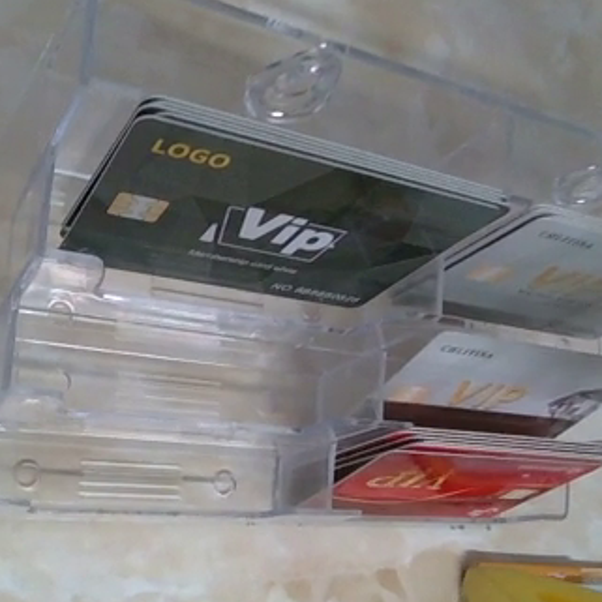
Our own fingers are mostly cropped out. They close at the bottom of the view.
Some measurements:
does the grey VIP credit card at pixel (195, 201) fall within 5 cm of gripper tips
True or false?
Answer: false
